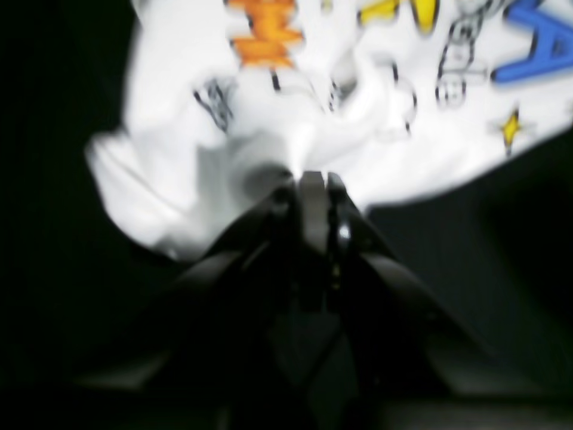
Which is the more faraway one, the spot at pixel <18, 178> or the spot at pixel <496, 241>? The spot at pixel <18, 178>
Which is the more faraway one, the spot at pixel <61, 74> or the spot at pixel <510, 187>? The spot at pixel <61, 74>
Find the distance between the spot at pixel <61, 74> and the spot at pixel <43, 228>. 13.6 cm
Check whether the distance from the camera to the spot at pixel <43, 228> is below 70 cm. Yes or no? Yes
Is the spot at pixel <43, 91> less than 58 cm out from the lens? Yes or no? Yes
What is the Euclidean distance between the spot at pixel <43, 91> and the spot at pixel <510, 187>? 39.4 cm
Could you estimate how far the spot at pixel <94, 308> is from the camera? 28.3 cm
